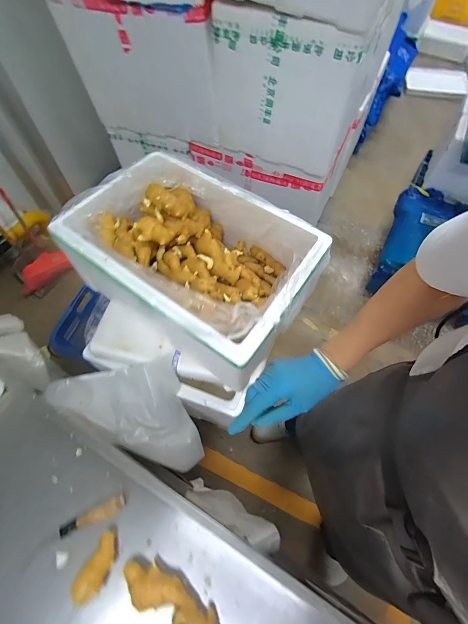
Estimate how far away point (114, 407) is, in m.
0.70
